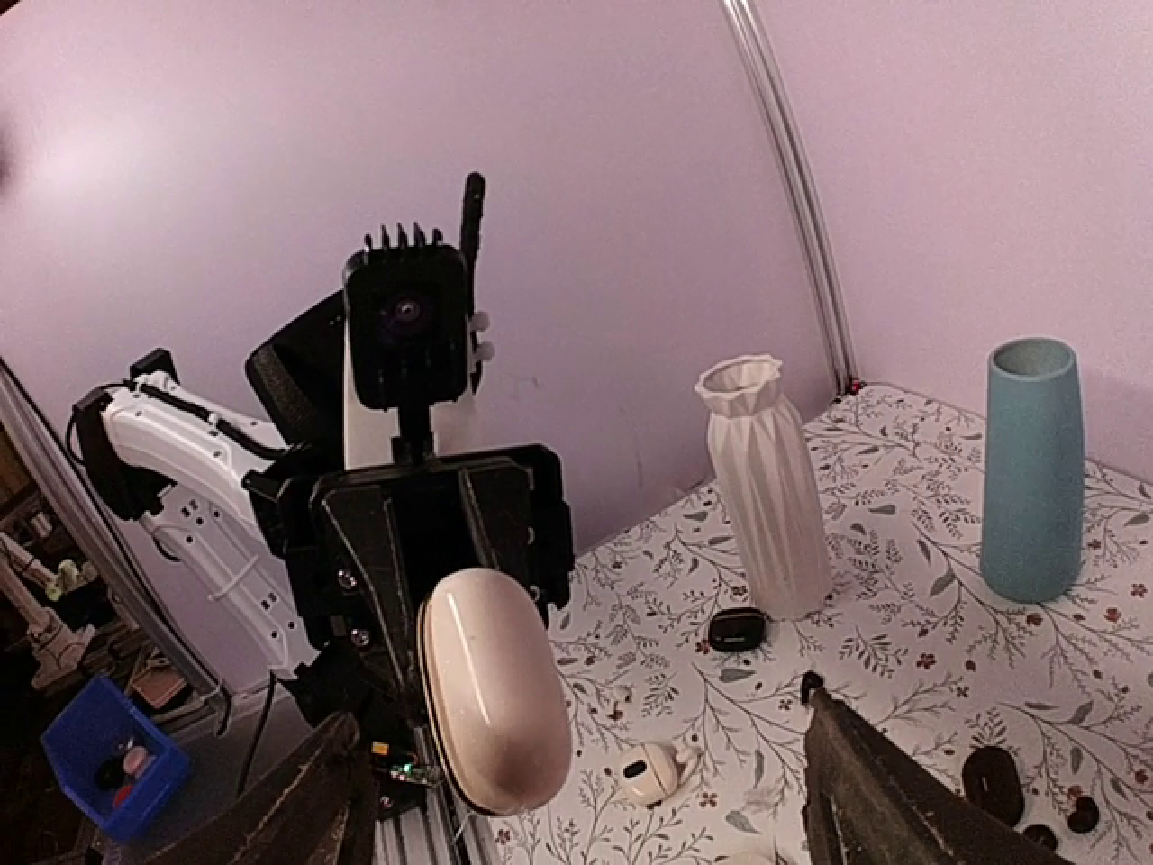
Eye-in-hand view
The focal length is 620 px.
Operator: Which side of the white ribbed vase do I nudge, left or right, so it ends up farther from the middle of the image?
Robot: Left
Operator: Would the white ribbed vase mostly fit inside a crop of the image's right half?
Robot: Yes
